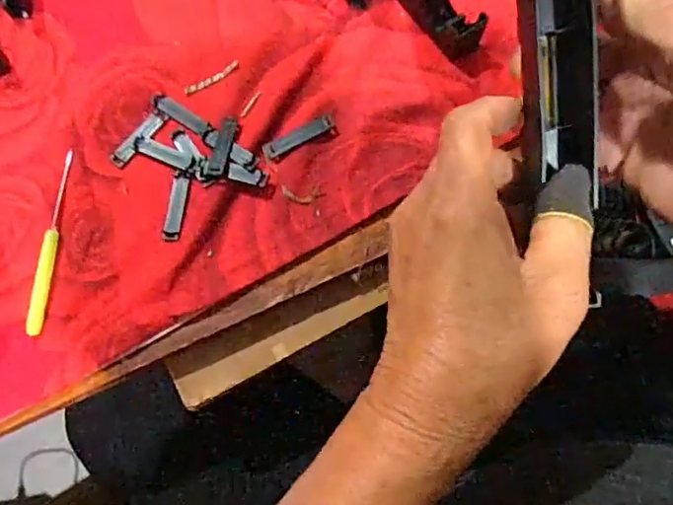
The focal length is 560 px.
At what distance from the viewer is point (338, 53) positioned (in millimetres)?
376

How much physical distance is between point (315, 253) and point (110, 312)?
126 mm

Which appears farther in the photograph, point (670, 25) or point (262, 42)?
point (262, 42)

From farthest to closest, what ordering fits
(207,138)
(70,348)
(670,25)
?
1. (207,138)
2. (70,348)
3. (670,25)

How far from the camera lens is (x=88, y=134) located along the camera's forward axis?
1.199ft

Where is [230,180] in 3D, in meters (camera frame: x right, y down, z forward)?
(-0.066, -0.045, 0.350)

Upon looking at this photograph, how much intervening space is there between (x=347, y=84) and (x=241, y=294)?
0.15 m

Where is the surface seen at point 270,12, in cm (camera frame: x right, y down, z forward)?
(-4.5, -16.5, 38.5)

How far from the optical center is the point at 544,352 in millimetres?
202

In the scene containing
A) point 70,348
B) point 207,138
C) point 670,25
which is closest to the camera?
point 670,25

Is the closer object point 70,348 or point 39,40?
point 70,348

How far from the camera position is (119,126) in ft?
1.20

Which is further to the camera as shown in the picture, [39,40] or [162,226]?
[39,40]

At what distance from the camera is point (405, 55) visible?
1.225 feet

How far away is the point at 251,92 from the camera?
373mm

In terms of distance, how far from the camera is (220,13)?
1.278ft

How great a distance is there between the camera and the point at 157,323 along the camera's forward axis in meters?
0.33

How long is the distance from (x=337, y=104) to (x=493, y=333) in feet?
0.71

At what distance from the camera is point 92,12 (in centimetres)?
39.2

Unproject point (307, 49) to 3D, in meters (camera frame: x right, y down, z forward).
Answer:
(-0.020, -0.136, 0.378)

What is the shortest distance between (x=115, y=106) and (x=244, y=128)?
88 mm

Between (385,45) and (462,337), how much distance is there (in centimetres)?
24.3

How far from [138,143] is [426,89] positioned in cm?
19.0
